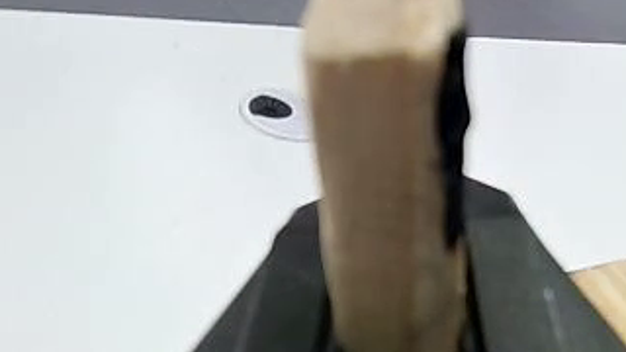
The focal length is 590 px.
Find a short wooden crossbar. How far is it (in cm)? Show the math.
Location: (382, 165)
Edge pixels: (325, 272), (466, 266)
Apparent size = √((466 − 325)² + (272 − 266)²) = 141 px
Real size ≈ 1.4 cm
Distance = focal length × real size ÷ apparent size = 590 × 1.4 ÷ 141 = 5.9 cm
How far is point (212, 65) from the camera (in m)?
0.45
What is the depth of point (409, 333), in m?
0.06
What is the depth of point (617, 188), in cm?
46.6
